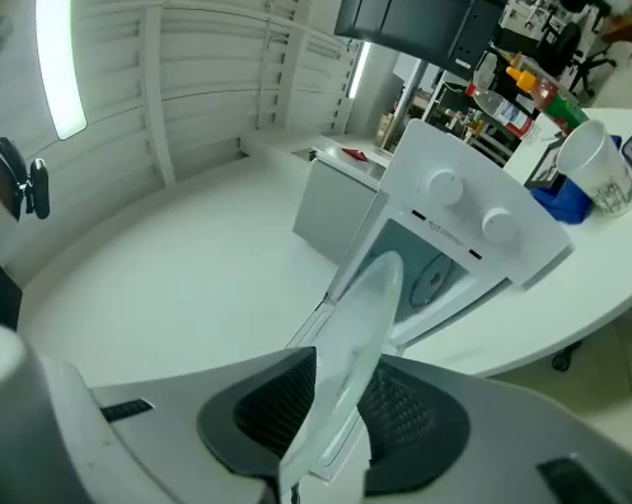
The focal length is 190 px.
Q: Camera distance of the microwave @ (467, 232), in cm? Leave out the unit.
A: 19.9
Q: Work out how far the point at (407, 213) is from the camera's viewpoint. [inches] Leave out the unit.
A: 10.0
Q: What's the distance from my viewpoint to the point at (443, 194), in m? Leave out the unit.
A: 0.177
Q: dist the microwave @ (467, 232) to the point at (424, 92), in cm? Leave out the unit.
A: 335.0
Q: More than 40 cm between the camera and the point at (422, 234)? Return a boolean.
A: False
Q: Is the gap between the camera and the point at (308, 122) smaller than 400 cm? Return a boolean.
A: True
